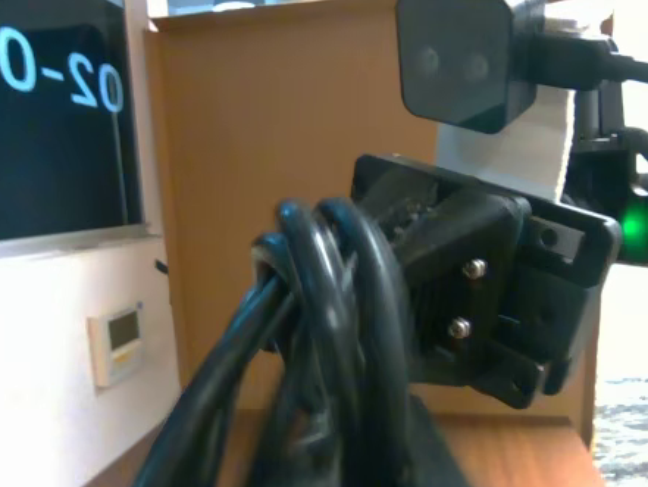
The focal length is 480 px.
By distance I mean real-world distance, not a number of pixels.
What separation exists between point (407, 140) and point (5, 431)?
2.451ft

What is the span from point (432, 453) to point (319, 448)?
1.7cm

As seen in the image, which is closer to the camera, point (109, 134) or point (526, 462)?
point (526, 462)

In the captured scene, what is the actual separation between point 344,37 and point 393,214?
813 mm

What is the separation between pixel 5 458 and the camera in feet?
2.195

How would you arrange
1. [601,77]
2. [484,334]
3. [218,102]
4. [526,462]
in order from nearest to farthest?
[601,77] < [484,334] < [526,462] < [218,102]

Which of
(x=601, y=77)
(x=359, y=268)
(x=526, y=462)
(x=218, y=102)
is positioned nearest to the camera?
(x=359, y=268)

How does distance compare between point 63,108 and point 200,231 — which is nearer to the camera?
point 63,108

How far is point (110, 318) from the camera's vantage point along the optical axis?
2.826 feet

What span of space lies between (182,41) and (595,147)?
0.922m

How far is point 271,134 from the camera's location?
947mm

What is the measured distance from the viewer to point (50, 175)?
830 mm

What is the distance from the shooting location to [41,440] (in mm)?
724

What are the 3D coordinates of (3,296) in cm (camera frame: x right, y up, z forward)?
(-41.9, -7.0, 67.9)

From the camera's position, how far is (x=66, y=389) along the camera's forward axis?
2.532 ft

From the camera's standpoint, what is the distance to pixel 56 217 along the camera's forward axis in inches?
33.11

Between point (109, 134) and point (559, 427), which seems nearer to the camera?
point (559, 427)

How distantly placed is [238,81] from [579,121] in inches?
32.48

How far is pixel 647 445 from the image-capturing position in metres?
1.895

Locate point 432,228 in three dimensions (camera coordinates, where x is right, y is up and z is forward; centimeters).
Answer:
(3.3, 0.5, 14.4)

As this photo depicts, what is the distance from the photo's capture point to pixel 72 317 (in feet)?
2.596

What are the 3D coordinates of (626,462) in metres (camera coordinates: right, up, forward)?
(1.325, -0.962, 1.920)

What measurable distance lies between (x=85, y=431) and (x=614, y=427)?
204.4cm
